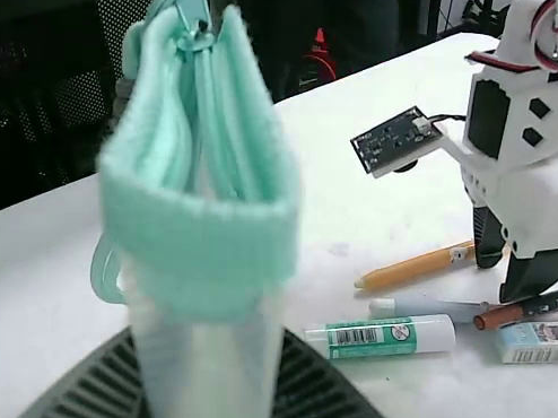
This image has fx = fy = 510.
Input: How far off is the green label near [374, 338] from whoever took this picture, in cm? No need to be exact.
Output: About 28cm
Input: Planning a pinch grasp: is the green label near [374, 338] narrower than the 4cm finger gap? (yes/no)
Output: Yes
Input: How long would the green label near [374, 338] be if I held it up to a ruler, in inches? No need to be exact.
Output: About 2in
